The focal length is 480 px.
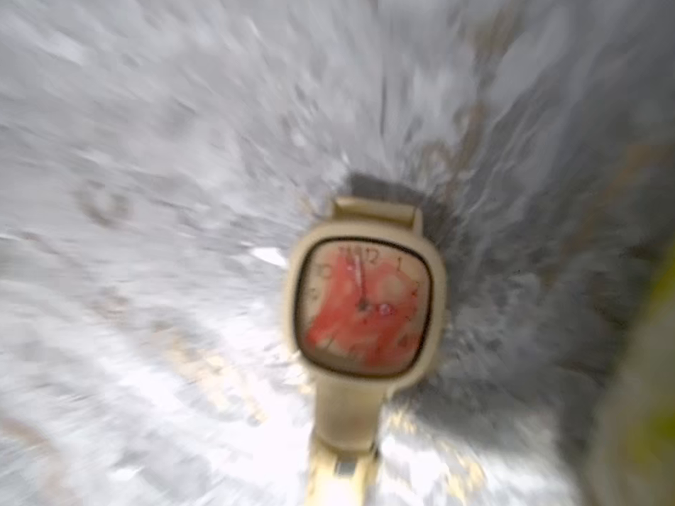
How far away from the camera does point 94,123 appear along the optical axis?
11.9 cm

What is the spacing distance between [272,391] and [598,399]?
7.6 cm

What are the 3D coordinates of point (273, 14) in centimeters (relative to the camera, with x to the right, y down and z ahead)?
(-1.4, -4.6, 10.2)

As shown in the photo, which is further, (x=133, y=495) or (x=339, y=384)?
(x=133, y=495)

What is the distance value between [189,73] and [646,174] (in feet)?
0.314

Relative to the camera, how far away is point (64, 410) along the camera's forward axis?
0.146m

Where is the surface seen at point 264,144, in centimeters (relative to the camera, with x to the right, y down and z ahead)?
(-1.7, -2.3, 10.9)

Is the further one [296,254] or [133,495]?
[133,495]

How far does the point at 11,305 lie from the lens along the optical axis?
0.141m

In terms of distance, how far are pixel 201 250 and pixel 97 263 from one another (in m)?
0.034

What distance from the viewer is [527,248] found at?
0.330 ft

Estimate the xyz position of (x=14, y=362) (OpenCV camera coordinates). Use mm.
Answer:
(-105, 33, 147)

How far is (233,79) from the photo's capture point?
0.108 meters

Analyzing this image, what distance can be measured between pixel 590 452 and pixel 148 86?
12.8 centimetres

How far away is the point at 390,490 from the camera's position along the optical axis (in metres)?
0.122

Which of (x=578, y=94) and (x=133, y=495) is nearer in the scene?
(x=578, y=94)

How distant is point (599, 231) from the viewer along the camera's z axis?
97 mm

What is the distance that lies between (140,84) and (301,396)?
0.082 m

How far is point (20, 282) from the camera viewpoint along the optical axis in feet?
0.454

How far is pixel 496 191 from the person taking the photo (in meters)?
0.100

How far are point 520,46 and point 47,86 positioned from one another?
0.111 metres
